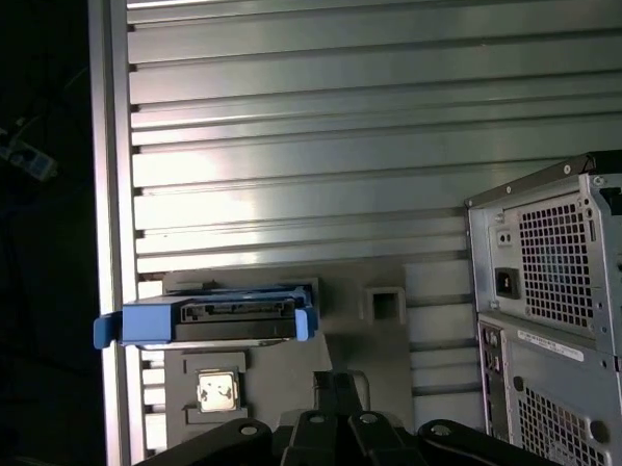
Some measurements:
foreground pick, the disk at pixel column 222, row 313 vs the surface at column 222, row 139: the disk at pixel column 222, row 313
